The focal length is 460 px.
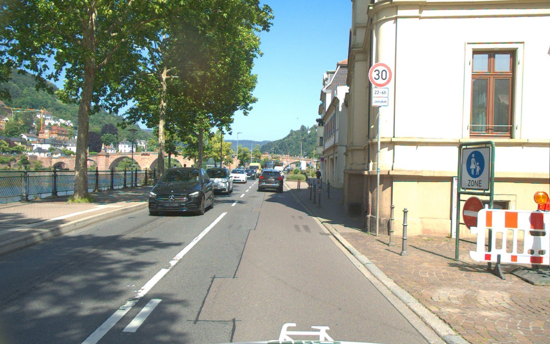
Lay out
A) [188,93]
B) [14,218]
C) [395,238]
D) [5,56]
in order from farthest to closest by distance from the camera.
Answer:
1. [188,93]
2. [5,56]
3. [14,218]
4. [395,238]

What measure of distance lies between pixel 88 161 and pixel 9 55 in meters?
4.56

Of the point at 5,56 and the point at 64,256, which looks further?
the point at 5,56

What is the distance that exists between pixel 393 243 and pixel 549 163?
458 cm

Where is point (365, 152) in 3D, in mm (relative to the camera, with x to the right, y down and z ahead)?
(3028, -571, 16350)

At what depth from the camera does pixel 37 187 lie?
1851 cm

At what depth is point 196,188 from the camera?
1553 cm

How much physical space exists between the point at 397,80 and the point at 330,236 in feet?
13.7

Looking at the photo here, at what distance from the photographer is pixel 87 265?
7.56 metres

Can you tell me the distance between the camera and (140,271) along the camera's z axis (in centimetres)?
700

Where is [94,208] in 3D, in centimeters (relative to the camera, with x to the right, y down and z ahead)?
(-617, 125, 1540)

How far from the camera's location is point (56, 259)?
8116 mm

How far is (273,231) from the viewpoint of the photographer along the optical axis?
12129 millimetres

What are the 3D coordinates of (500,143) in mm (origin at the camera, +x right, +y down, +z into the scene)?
(5506, -610, 11504)

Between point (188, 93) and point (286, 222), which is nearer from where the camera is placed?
point (286, 222)

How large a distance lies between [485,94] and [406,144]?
2378 mm

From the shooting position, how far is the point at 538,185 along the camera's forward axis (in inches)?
448

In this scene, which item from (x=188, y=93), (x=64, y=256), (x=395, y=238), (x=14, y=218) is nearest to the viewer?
(x=64, y=256)

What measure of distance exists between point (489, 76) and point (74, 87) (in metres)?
24.3

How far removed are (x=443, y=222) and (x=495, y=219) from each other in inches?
159

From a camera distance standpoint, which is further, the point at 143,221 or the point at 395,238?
the point at 143,221

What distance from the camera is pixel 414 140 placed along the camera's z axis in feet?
38.1

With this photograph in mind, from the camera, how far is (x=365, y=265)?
7.96m
